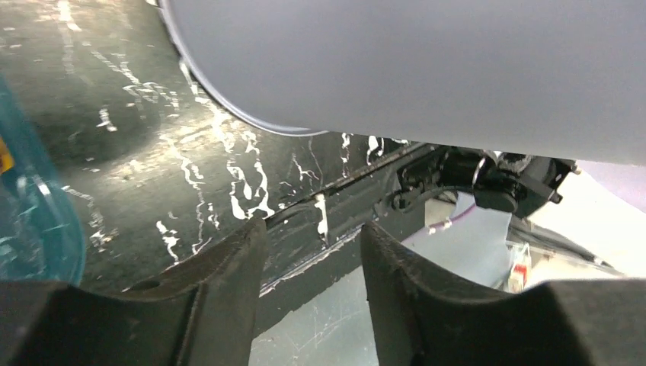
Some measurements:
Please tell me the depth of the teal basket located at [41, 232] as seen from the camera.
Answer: About 225 millimetres
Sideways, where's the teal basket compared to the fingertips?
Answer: 189 millimetres left
